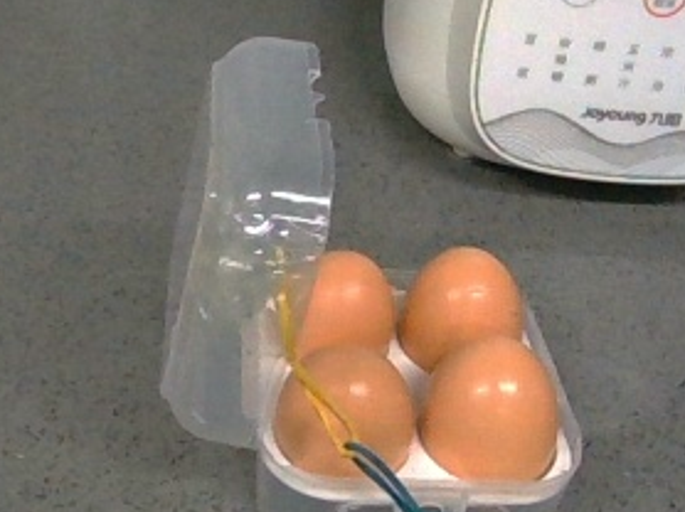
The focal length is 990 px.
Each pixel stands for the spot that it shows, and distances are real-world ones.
| point [400, 203] / point [447, 237] distance | 3.3 cm |
| line length point [89, 304] to point [390, 323] | 13.1 cm |
| point [508, 336] to point [666, 205] dist | 21.1 cm |
| point [390, 323] distance from lens | 34.3 cm |
| farther one between point [447, 237] and point [89, 304] | Point [447, 237] |
| depth to point [508, 336] | 33.8 cm |
| range to point [442, 412] | 30.3 cm |
| viewer distance to point [666, 205] | 51.2 cm |
